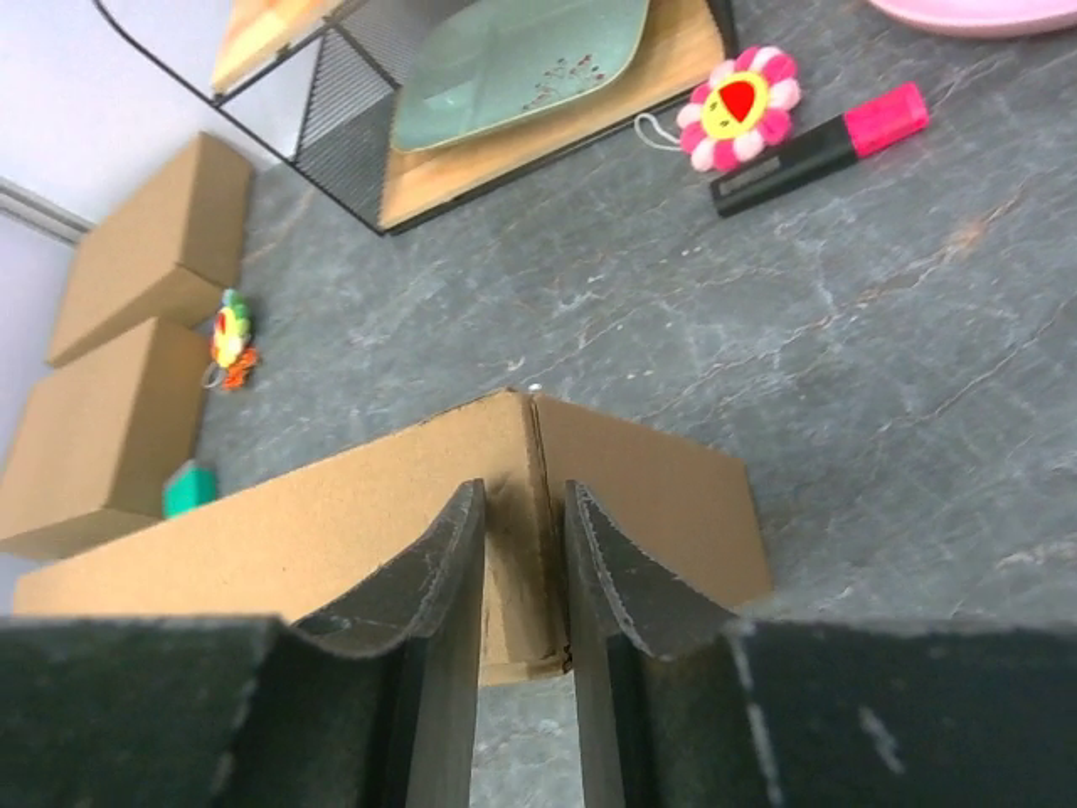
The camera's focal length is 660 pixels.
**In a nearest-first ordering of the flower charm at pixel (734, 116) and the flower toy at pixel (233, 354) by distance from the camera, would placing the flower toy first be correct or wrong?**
wrong

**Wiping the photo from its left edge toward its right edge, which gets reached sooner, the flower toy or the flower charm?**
the flower toy

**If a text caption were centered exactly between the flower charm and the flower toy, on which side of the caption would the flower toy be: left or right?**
left

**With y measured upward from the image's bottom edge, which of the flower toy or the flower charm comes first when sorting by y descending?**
the flower charm

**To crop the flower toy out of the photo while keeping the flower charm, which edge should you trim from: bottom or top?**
bottom

